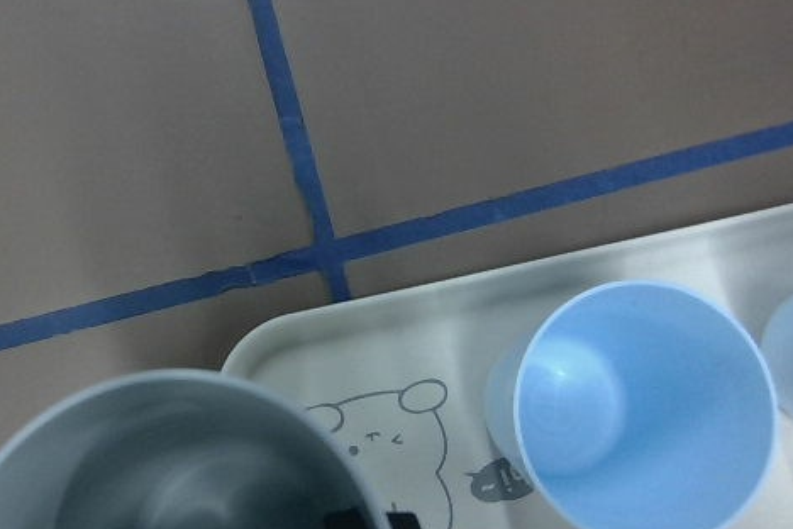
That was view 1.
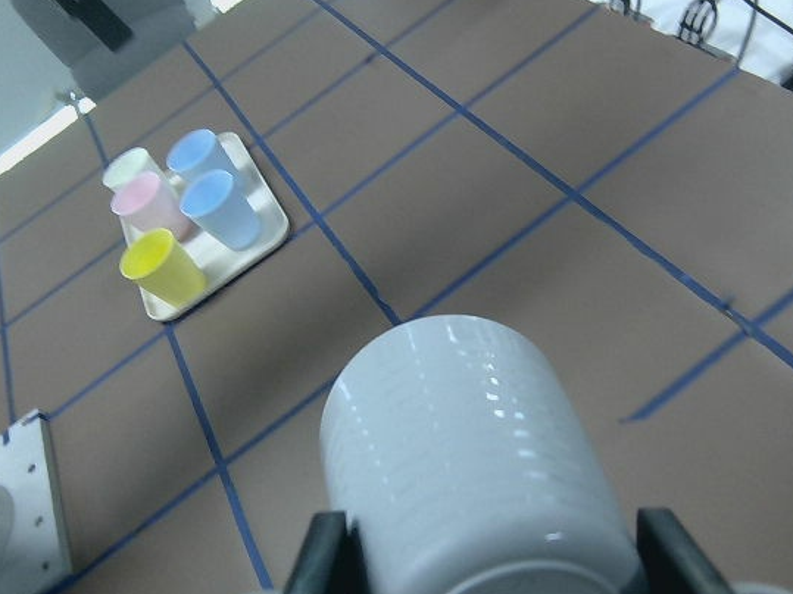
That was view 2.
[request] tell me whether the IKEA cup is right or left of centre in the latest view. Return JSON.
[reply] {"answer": "left"}
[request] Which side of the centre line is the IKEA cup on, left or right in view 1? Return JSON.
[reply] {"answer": "right"}
